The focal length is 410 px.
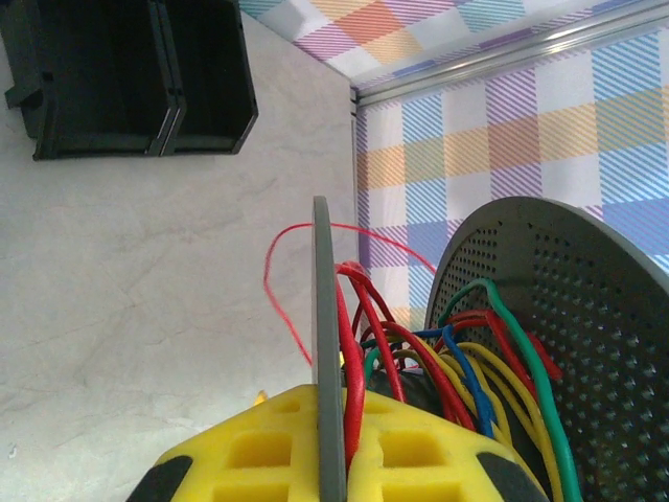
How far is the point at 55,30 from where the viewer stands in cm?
39.5

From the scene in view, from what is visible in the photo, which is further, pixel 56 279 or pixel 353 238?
pixel 353 238

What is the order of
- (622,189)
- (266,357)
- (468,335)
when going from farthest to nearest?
(622,189) > (266,357) > (468,335)

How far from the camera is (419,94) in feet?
2.83

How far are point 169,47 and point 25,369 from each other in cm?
33.3

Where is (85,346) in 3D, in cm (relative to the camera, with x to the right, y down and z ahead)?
(-24.1, 9.4, 40.3)

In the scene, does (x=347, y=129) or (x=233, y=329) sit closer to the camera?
(x=233, y=329)

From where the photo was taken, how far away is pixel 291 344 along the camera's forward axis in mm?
658

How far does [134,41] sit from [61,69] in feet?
0.25

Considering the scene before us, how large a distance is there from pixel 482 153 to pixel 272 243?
0.45m

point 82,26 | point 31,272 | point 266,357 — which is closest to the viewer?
point 31,272

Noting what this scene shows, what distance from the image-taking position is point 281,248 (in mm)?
652

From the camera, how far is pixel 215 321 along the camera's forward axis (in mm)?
538

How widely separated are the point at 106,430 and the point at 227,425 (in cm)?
42.9

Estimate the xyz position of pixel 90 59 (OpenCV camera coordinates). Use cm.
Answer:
(-24.6, -20.0, 42.0)

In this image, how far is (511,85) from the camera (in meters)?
0.76

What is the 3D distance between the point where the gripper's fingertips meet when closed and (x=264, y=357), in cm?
53.8

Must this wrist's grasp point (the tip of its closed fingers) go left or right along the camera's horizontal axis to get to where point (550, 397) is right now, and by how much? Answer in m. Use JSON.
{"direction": "right", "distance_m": 0.059}

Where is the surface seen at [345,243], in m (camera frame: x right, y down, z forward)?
(0.033, -0.018, 0.808)

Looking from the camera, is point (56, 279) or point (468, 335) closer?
point (468, 335)

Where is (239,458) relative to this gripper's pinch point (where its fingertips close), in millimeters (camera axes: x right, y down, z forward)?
(-16, 0, -23)

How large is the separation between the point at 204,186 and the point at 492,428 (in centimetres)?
49.0

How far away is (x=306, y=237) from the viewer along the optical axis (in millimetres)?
708

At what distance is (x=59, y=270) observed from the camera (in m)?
0.39

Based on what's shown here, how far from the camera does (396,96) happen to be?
2.874ft

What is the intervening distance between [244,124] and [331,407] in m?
0.50

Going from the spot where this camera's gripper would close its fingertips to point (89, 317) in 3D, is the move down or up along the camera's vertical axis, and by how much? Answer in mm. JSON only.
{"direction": "down", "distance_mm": 30}
